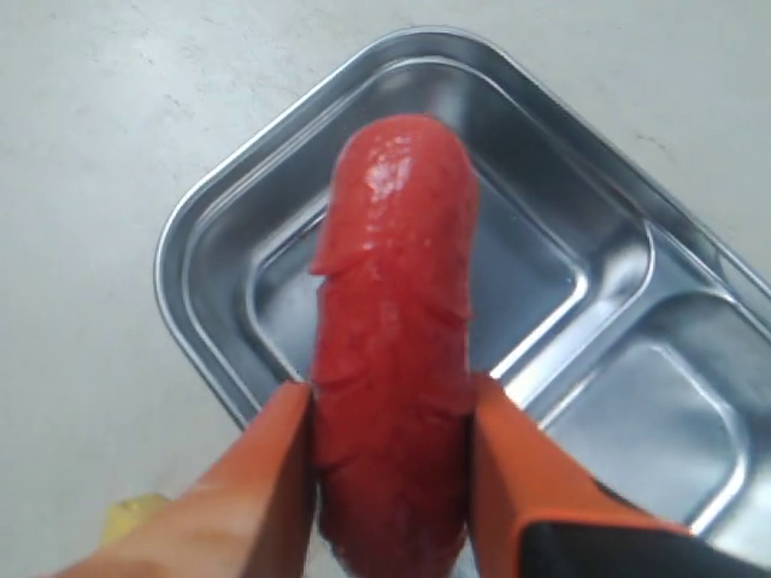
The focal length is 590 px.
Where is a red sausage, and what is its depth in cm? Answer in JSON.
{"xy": [389, 372], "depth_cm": 9.3}
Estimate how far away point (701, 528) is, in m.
0.225
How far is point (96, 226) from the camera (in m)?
0.272
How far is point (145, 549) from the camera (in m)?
0.064
